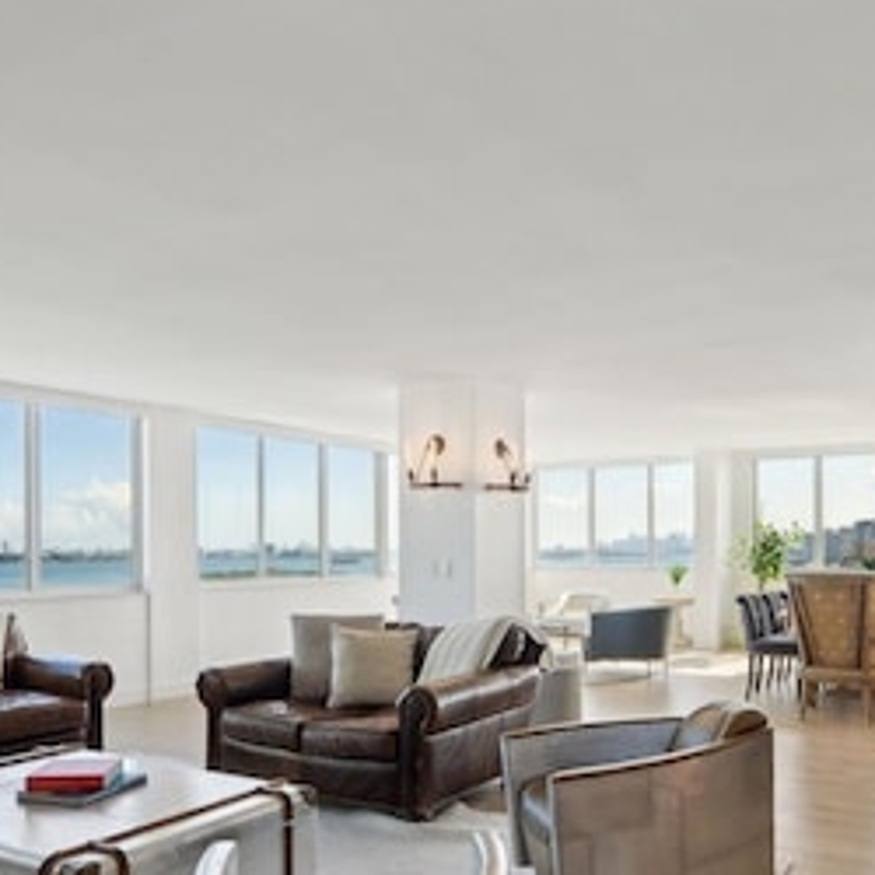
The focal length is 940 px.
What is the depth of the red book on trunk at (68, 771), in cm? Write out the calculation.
Endpoints: (23, 780), (127, 768)
Real size ≈ 36.6 cm
Apparent size = √((127 − 23)² + (780 − 768)²) = 105 px
Depth = focal length × real size / apparent size = 940 × 36.6 / 105 = 327.7 cm
